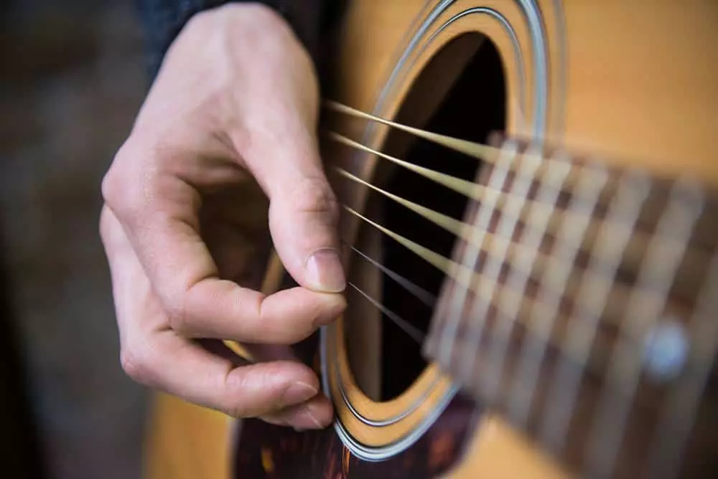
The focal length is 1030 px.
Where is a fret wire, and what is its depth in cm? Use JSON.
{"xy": [592, 304], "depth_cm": 19.0}
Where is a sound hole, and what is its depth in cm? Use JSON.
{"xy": [441, 110], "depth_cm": 28.9}
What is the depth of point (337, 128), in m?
0.299
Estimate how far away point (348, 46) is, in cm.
31.0
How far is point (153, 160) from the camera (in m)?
0.270
